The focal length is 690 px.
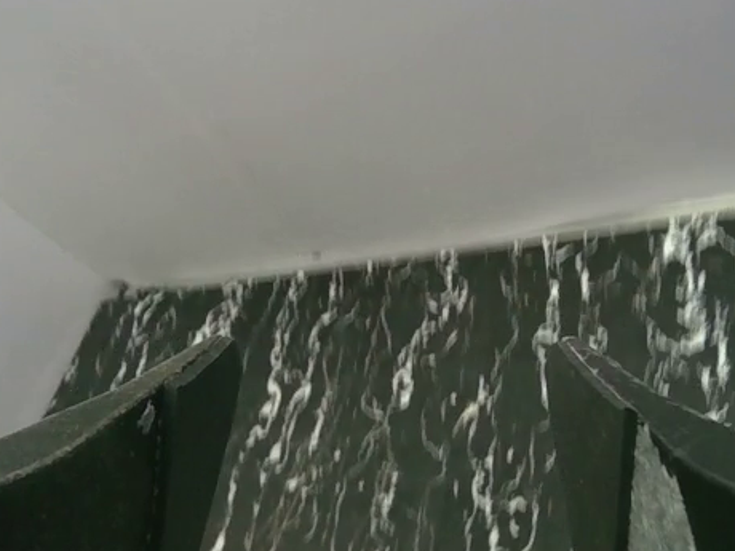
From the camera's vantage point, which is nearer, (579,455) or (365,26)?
(579,455)

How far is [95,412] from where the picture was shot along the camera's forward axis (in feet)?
0.339

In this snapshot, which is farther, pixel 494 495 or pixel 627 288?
pixel 627 288

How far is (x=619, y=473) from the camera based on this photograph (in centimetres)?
9.5

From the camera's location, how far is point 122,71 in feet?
2.492

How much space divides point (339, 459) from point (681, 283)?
1.274ft

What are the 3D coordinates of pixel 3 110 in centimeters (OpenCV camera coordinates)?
(-43.2, -19.7, 85.9)

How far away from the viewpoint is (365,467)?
0.705 metres

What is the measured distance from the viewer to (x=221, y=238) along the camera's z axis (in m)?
0.966

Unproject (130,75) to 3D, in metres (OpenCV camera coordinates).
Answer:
(-0.253, -0.214, 0.762)

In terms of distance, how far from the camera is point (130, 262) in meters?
1.075

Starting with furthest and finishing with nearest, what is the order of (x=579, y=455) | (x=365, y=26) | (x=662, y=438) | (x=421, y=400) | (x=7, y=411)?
1. (x=7, y=411)
2. (x=421, y=400)
3. (x=365, y=26)
4. (x=579, y=455)
5. (x=662, y=438)

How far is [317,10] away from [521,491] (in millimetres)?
475

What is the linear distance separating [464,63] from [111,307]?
2.310ft

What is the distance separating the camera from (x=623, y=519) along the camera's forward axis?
0.307 feet

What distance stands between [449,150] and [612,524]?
2.179 ft

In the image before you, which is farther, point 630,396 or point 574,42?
point 574,42

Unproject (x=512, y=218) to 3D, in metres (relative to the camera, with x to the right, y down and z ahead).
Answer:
(0.169, -0.067, 0.796)

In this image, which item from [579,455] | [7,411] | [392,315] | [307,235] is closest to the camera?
[579,455]

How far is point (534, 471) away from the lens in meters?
0.616

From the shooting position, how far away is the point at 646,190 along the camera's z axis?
28.16 inches

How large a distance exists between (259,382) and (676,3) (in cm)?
60.2

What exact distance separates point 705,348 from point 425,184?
13.57 inches
